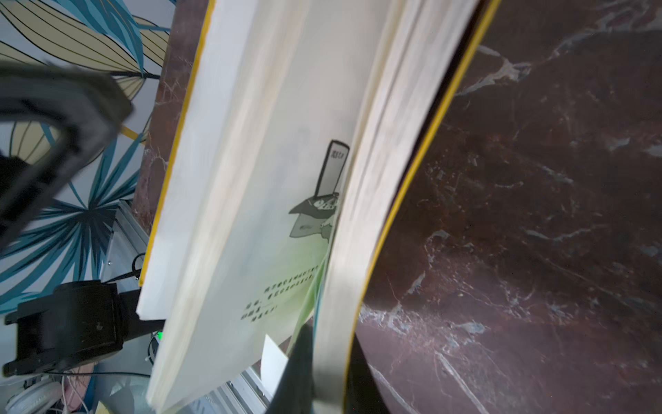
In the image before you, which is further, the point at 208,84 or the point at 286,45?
the point at 208,84

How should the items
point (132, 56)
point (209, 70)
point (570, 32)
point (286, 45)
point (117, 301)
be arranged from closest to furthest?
point (286, 45), point (209, 70), point (570, 32), point (117, 301), point (132, 56)

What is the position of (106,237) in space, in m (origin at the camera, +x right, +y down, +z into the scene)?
(-0.514, 0.074, 0.544)

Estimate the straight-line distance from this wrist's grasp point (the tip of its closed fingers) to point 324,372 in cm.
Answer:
3.3

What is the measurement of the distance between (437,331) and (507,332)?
1.74 inches

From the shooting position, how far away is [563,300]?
0.143m

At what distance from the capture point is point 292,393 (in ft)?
0.201

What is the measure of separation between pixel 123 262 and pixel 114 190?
15.2cm

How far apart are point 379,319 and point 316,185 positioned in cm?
14.6

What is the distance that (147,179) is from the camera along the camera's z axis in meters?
0.470

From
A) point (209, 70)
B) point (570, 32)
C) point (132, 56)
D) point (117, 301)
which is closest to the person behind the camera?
point (209, 70)

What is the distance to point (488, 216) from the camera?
16.5 centimetres

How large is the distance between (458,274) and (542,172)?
8.3 cm

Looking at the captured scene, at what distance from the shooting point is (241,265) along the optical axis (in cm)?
9.6

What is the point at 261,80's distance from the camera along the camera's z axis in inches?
2.62

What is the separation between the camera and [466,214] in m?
0.171

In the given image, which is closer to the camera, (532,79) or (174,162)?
(174,162)

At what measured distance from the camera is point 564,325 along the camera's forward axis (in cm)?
14.2

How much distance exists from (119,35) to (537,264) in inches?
27.22

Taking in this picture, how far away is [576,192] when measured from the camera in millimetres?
142

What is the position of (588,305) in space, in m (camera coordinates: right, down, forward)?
(0.155, 0.056, 0.137)

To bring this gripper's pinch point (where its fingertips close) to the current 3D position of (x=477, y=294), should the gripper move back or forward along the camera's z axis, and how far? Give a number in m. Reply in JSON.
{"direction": "forward", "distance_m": 0.070}

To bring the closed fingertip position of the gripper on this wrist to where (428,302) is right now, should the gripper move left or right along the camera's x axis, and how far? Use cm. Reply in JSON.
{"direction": "right", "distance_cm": 8.0}

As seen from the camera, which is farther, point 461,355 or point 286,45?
point 461,355

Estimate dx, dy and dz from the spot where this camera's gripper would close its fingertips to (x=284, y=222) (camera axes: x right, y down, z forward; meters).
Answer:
(-0.019, -0.043, 0.008)

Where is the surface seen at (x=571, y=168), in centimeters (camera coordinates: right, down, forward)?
(15.2, -2.0, 14.4)

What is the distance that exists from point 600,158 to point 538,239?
0.178 ft
